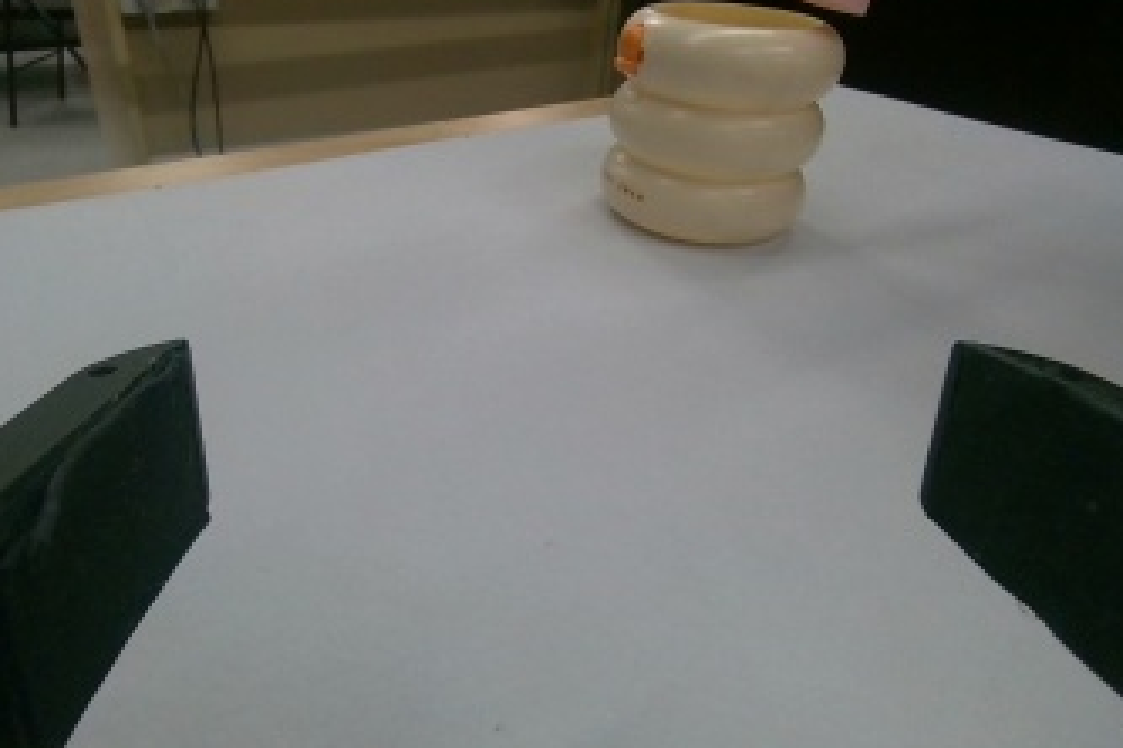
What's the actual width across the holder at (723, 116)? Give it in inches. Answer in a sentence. To grasp the holder at (723, 116), the gripper must open about 3.9 in.
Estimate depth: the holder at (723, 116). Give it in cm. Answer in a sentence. The z-distance from the camera to the holder at (723, 116) is 32.4 cm.
